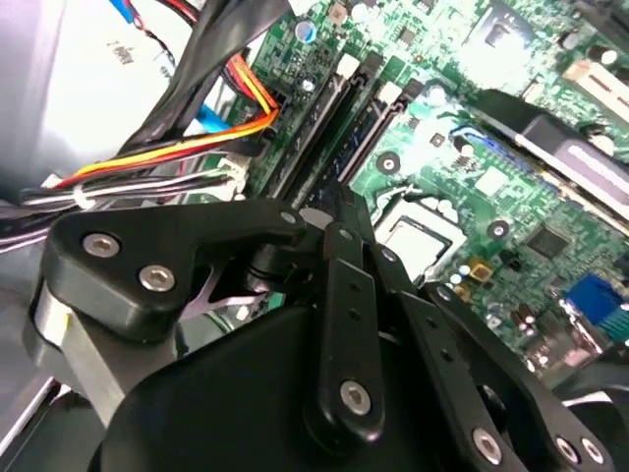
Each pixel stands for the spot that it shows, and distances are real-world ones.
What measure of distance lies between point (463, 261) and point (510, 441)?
14.5 centimetres

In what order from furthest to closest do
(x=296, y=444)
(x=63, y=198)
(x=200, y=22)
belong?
(x=63, y=198), (x=200, y=22), (x=296, y=444)

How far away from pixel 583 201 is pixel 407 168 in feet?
0.278

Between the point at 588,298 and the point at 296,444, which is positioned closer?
the point at 296,444

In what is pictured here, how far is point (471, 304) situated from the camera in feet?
0.795

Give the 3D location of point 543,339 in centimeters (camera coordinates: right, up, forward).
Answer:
(14.9, -6.9, 24.9)

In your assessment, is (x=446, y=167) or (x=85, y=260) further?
(x=446, y=167)

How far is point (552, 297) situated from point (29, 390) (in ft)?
0.966

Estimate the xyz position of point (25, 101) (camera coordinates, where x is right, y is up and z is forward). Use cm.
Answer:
(-15.0, 6.8, 20.1)

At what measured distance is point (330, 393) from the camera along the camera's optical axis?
6.3cm

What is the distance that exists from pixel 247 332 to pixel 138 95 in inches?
6.67

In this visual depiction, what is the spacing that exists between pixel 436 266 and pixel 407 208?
0.138ft

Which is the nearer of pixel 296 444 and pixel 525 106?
pixel 296 444

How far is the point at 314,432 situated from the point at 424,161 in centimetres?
16.0

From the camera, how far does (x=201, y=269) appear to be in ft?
0.328

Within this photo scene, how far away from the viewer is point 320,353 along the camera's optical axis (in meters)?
0.071

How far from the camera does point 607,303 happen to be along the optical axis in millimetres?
214

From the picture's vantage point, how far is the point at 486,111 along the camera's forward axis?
0.143 m

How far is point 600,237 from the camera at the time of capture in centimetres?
21.7

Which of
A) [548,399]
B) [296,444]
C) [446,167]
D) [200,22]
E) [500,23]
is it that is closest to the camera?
[296,444]

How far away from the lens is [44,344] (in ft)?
0.262

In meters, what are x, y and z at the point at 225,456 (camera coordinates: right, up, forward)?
(-0.012, -0.031, 0.054)

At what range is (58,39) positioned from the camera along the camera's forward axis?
187 mm
